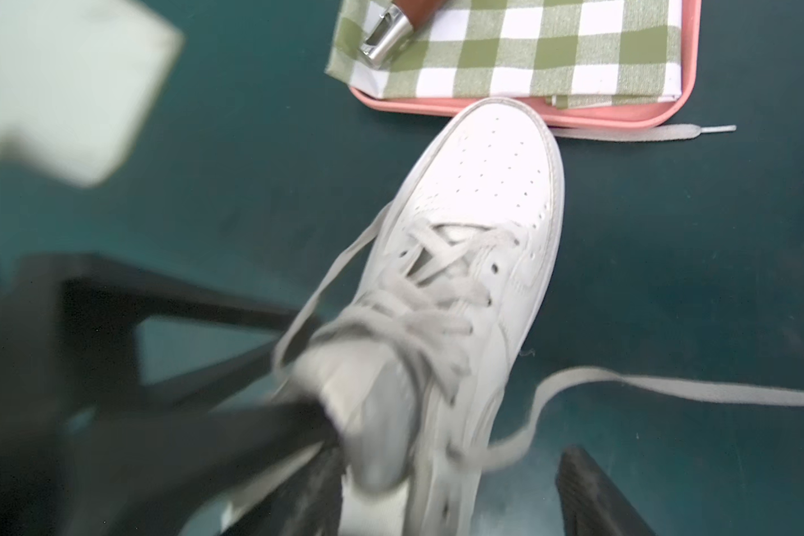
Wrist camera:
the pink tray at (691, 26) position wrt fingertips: 14.7 cm right / 10.3 cm up / 19.4 cm forward
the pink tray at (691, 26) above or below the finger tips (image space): above
